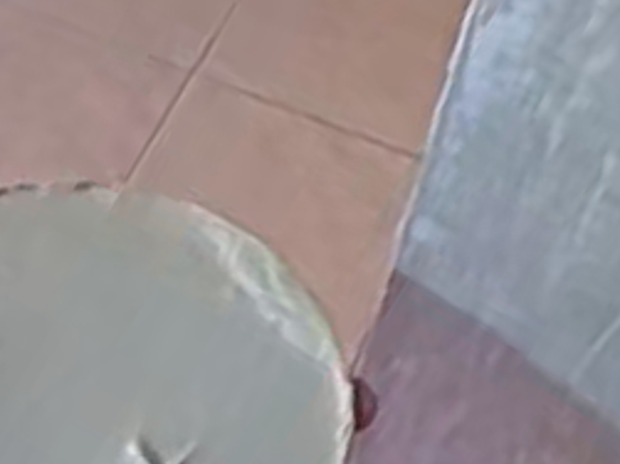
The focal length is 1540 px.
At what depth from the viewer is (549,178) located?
468mm

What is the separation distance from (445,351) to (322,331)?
10.3 cm

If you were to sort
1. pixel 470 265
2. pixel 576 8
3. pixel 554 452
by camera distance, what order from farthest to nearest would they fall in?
pixel 554 452
pixel 470 265
pixel 576 8

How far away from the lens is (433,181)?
0.484 m

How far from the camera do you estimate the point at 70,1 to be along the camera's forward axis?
2.288 m

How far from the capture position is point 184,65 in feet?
7.441

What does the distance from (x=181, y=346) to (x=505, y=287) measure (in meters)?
0.120

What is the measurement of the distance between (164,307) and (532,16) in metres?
0.133

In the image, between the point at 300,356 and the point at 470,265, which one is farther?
the point at 470,265

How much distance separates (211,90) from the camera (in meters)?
2.255

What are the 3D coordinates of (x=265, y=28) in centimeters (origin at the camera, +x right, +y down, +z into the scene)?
(-6.7, -30.2, 231.0)

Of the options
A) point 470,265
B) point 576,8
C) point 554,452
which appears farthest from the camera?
point 554,452

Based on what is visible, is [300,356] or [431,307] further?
[431,307]

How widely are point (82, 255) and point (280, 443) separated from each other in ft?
0.286

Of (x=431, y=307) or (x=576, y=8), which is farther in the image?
(x=431, y=307)

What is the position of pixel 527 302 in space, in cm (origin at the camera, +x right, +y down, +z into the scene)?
(7.1, 2.3, 50.8)

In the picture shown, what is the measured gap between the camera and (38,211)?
1.533 feet

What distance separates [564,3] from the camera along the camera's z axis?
16.58 inches

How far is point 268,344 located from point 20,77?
181.6cm

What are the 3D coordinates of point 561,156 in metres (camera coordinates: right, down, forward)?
(0.073, -0.022, 0.460)

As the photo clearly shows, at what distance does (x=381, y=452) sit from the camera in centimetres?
60.5

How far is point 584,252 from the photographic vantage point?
1.588 feet

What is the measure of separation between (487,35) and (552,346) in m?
0.129
